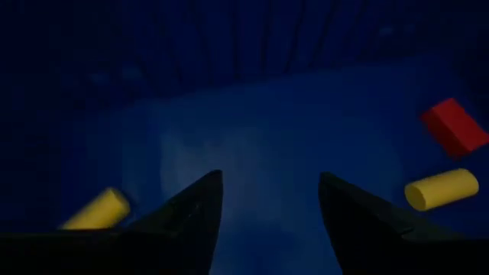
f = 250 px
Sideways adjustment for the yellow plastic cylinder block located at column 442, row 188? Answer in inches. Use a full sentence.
Taken left-right from the claw, the yellow plastic cylinder block located at column 442, row 188 is located 7.4 in to the right.
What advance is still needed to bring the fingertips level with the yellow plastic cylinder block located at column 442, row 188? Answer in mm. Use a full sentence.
Measured along the approach axis, the fingertips are short of the yellow plastic cylinder block located at column 442, row 188 by 119 mm.
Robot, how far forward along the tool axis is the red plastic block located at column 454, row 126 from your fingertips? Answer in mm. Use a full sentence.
Projected onto the approach axis, the distance from the fingertips to the red plastic block located at column 454, row 126 comes to 163 mm.
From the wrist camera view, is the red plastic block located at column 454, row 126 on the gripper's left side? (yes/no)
no
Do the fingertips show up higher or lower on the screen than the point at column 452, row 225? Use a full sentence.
The fingertips are higher in the picture.
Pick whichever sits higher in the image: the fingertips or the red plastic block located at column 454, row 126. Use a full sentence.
In the image, the red plastic block located at column 454, row 126 appears higher than the fingertips.
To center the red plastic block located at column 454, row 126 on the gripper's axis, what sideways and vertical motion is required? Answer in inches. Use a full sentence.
In the gripper's own frame, pointing the fingers straight at the red plastic block located at column 454, row 126 calls for a shift of 8.7 in to the right and 1.1 in down.
